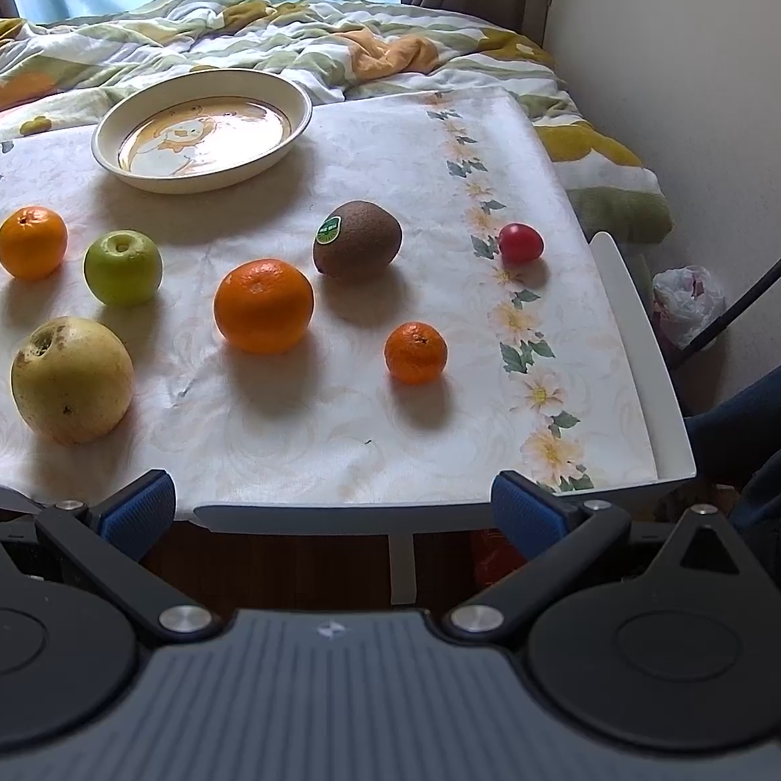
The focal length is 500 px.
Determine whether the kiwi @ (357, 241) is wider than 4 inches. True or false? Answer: false
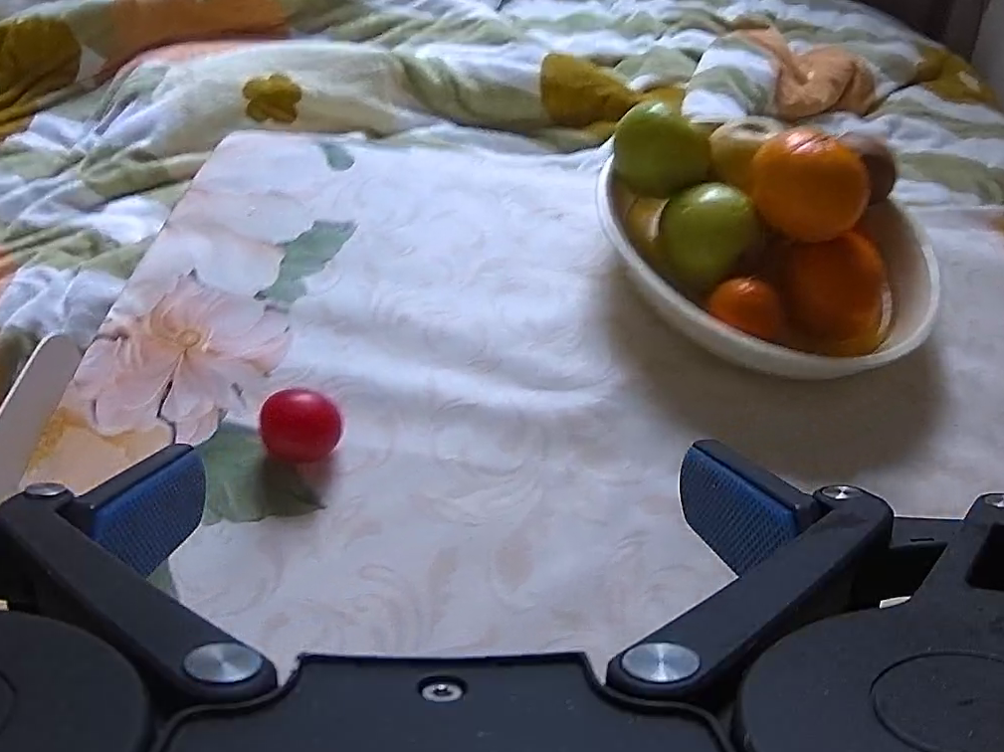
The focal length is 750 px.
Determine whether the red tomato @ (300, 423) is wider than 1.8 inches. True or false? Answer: false
